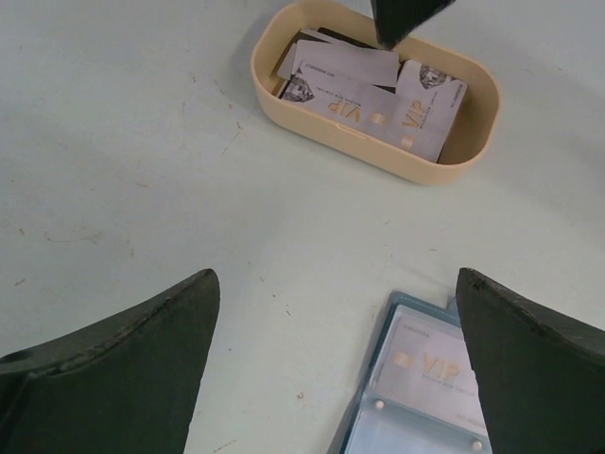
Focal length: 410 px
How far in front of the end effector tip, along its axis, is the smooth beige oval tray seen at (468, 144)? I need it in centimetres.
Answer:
about 18.2 cm
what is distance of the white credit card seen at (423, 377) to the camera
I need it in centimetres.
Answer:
about 27.5 cm
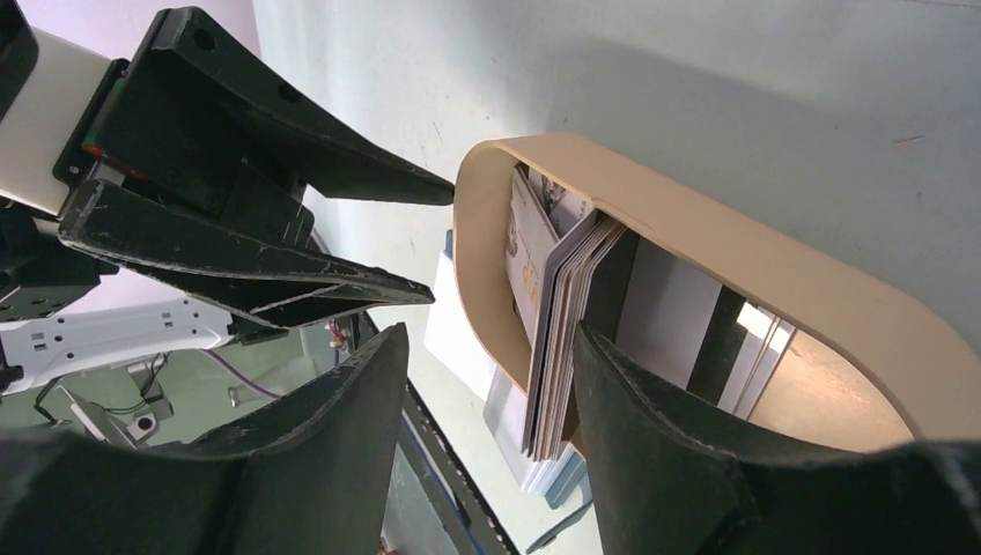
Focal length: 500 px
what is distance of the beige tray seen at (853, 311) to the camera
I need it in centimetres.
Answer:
about 10.8 cm
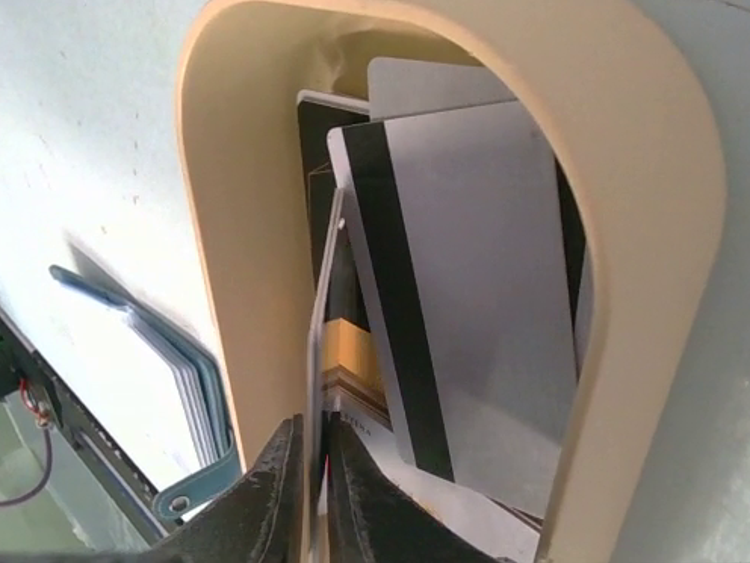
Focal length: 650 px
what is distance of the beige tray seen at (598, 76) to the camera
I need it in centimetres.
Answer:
about 8.5 cm
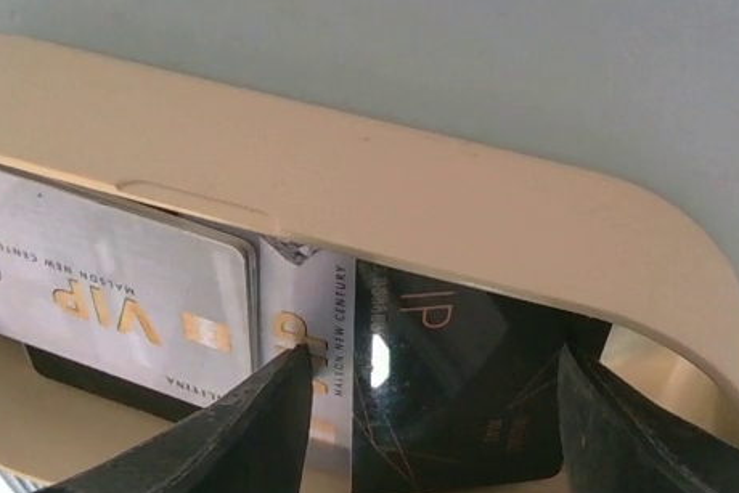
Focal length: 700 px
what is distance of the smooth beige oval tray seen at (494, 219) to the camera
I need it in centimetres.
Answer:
about 10.5 cm
